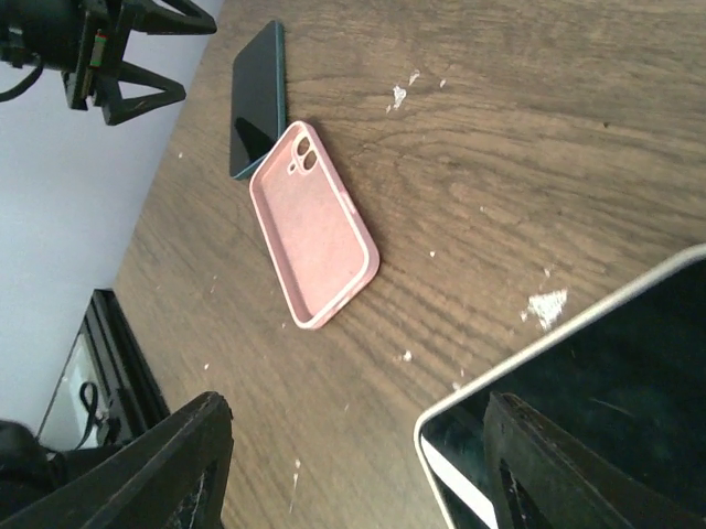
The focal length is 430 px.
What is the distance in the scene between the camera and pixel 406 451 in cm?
22.3

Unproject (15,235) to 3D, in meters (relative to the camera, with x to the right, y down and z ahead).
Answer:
(-0.423, -0.037, 0.538)

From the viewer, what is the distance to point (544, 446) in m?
0.068

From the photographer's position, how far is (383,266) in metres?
0.258

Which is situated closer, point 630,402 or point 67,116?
point 630,402

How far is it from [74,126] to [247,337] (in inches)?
15.29

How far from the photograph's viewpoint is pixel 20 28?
0.286 meters

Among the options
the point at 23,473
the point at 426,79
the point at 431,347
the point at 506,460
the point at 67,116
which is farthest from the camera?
the point at 67,116

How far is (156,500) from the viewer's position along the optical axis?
0.201 ft

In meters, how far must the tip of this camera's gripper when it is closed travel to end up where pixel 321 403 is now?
0.184

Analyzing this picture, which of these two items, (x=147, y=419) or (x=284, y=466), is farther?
(x=147, y=419)

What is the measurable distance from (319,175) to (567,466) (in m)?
0.271

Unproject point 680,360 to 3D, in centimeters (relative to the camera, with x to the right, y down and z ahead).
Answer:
(11.2, 3.3, 14.5)

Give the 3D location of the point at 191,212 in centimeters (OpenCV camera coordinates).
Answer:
(-16.7, -5.5, 45.0)

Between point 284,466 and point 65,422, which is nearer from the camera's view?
point 284,466

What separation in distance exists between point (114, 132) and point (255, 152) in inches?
11.75

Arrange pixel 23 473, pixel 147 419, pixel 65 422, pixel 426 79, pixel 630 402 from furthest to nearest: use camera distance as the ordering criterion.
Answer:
1. pixel 65 422
2. pixel 147 419
3. pixel 23 473
4. pixel 426 79
5. pixel 630 402

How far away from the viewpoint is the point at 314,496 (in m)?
0.260

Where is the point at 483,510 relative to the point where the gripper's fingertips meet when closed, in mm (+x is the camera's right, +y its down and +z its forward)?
(54, 69, 84)

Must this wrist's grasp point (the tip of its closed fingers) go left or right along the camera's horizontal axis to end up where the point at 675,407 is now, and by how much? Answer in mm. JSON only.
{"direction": "right", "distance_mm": 108}

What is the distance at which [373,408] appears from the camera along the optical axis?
24.3cm

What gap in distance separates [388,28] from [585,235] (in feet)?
0.667

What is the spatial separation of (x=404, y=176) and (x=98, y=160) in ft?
1.543

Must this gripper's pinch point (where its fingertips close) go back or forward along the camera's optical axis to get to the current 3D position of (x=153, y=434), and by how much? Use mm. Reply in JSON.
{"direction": "back", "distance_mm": 24}

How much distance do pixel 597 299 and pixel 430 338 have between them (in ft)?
0.268

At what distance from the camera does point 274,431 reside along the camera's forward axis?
0.974 feet

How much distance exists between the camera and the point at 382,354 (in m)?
0.246
